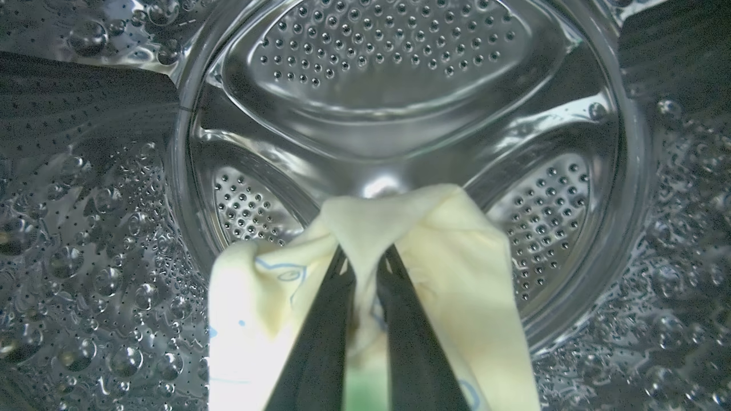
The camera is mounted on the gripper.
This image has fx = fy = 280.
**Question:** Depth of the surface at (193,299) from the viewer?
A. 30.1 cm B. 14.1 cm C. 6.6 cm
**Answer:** A.

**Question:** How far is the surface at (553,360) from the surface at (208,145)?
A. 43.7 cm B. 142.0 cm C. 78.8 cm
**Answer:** A.

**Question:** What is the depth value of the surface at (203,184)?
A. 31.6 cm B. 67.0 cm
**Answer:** A.

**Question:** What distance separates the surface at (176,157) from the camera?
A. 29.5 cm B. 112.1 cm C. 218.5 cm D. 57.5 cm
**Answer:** A.

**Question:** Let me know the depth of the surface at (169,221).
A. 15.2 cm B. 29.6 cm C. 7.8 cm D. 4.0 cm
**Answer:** B.

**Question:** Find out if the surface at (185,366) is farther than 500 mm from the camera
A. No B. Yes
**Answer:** A.

